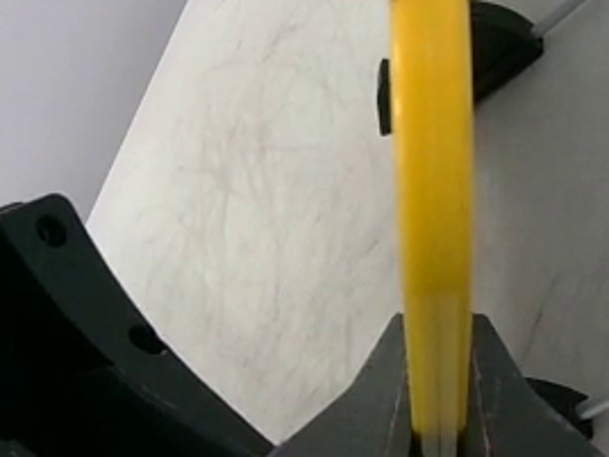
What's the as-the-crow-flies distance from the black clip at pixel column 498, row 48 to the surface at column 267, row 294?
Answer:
~0.185 m.
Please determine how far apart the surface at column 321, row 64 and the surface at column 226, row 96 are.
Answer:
~0.134 m.
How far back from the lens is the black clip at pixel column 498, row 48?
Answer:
~0.316 m.
